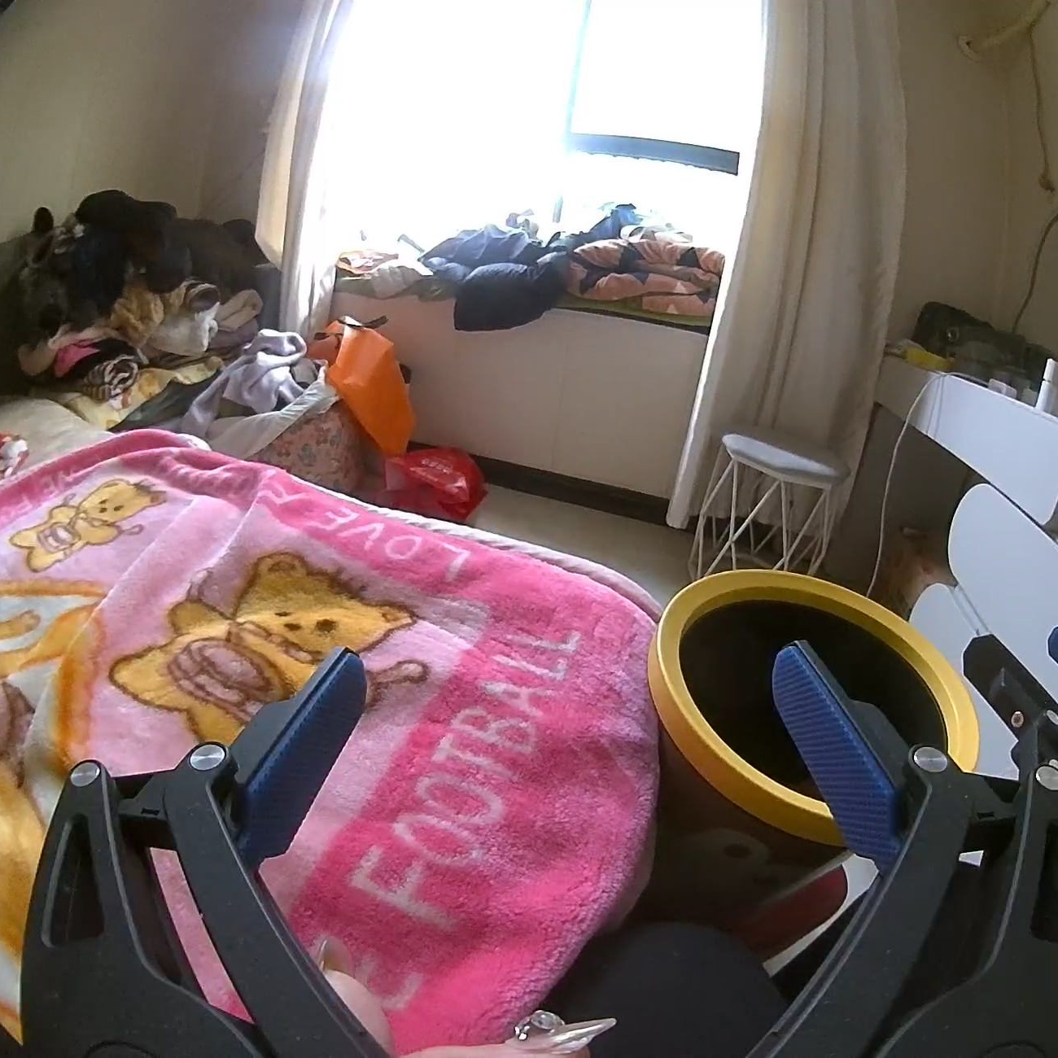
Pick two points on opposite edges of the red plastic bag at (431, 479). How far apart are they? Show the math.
Physical size ≈ 33.6 cm
Edge pixels: (386, 469), (486, 493)
Apparent size = sqrt((486 - 386)^2 + (493 - 469)^2) = 103 px
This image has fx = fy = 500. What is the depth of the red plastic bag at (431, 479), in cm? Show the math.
Depth = focal length * physical size / apparent size = 500 * 33.6 / 103 = 163.1 cm
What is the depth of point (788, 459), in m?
1.07
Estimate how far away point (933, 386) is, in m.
0.84
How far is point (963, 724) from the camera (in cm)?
26.0
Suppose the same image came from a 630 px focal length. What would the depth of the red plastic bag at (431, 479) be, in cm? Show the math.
Depth = focal length * physical size / apparent size = 630 * 33.6 / 103 = 205.5 cm
